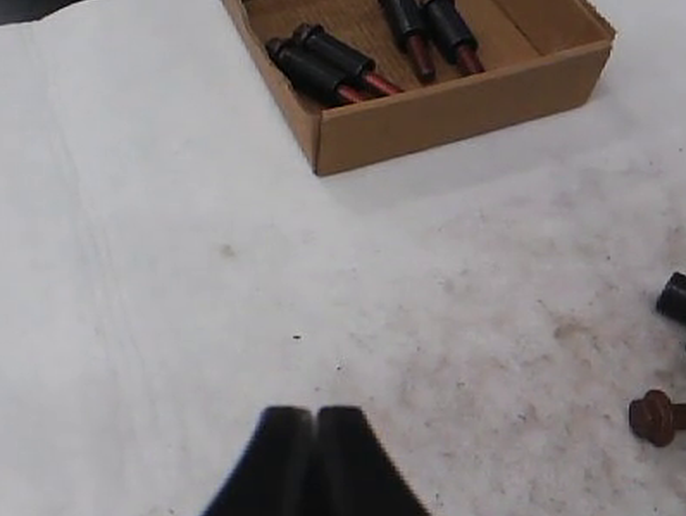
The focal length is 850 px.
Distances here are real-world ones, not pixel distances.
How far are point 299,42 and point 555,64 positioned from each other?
0.127 metres

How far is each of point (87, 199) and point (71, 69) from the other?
0.092 metres

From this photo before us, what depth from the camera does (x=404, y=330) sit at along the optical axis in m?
0.352

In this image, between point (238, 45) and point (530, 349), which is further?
point (238, 45)

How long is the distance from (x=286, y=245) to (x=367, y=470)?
11.03 inches

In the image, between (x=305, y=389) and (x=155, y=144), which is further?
(x=155, y=144)

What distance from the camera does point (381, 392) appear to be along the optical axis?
33.3 centimetres

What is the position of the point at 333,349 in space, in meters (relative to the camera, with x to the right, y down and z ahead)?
(-0.004, 0.037, 0.343)

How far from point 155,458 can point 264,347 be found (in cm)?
6.1

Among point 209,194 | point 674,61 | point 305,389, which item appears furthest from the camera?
point 674,61

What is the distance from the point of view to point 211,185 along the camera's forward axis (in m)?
0.393

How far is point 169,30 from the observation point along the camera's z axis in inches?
18.09

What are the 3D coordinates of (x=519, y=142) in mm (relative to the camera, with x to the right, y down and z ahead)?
(87, -57, 425)

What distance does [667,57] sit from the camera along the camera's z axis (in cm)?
47.2

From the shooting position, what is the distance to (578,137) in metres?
0.430

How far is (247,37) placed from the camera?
43.4cm

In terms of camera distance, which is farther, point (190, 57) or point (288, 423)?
point (190, 57)

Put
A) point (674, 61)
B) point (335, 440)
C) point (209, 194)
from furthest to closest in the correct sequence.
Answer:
point (674, 61) > point (209, 194) > point (335, 440)

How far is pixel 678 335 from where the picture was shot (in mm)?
359

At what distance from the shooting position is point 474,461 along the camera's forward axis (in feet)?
1.045

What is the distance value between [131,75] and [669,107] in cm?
27.7

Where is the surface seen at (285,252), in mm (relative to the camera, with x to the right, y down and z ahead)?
(-25, -2, 372)

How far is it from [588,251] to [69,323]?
225 mm
